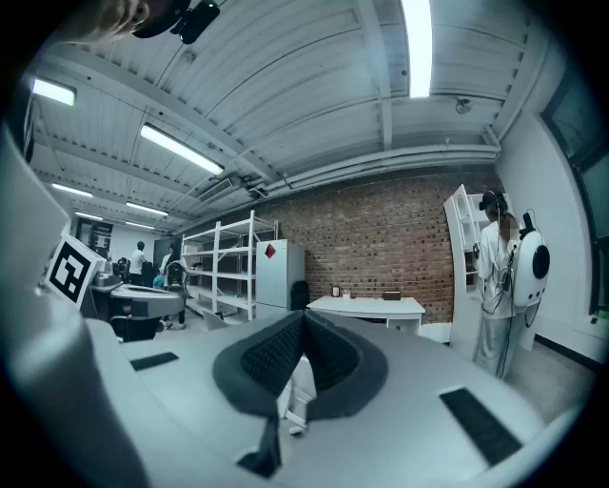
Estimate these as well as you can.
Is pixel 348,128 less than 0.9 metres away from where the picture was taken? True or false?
false

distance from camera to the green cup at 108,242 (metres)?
I don't see a green cup.

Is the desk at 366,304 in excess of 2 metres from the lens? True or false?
false

